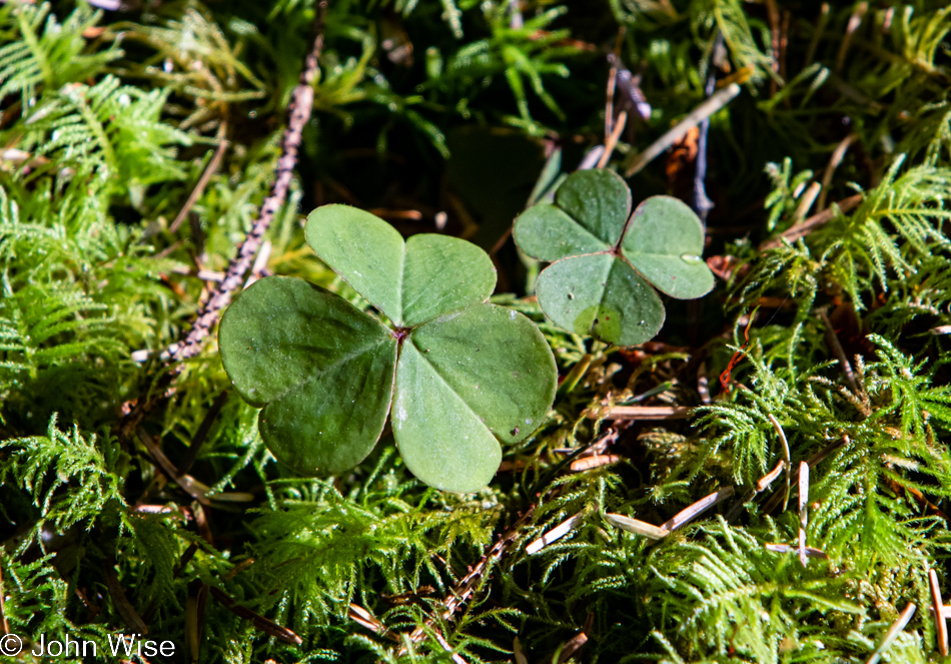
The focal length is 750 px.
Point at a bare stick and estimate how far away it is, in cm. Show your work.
Location: (249, 240)
Edge pixels: (129, 433), (324, 0)
Apparent span = sqrt((324 - 129)^2 + (433 - 0)^2) = 475 px
True span ≈ 9.8 cm
Depth = focal length * true span / apparent span = 750 * 9.8 / 475 = 15.5 cm
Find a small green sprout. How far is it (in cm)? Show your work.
Location: (393, 362)
Edge pixels: (222, 319), (553, 392)
Apparent span = sqrt((553 - 222)^2 + (392 - 319)^2) = 339 px
True span ≈ 5.6 cm
Depth = focal length * true span / apparent span = 750 * 5.6 / 339 = 12.4 cm
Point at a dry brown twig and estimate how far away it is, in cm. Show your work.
Location: (472, 578)
Edge pixels: (400, 656), (533, 506)
Apparent span = sqrt((533 - 400)^2 + (656 - 506)^2) = 200 px
True span ≈ 3.5 cm
Depth = focal length * true span / apparent span = 750 * 3.5 / 200 = 13.1 cm
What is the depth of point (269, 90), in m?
0.185
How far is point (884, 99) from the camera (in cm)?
17.4
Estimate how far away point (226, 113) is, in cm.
18.6
